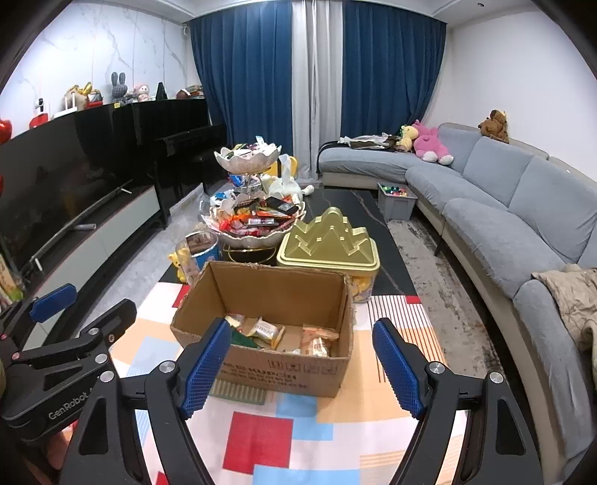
Query: Tell me the distance from the viewpoint to pixel (310, 117). Report lengths in cm. Just the number.
Result: 224.0
Query: Any idea how far the open cardboard box at (284, 373) is from the gold mountain-lidded tin at (328, 243) in cm? Just the number.
Result: 25.3
Query: Compared with the open cardboard box at (284, 373), is the gold mountain-lidded tin at (328, 243) closer to the camera?
Result: no
Query: I'd like the distance from the camera to the two-tier shell-shaped bowl stand at (258, 224). Report lengths in cm. Just the number.
Result: 55.7
Query: Which of pixel (327, 112) and pixel (181, 146) is at the front, depth-wise?
Result: pixel (181, 146)
Query: Camera distance of pixel (235, 376) in cm? Just the number.
Result: 31.6
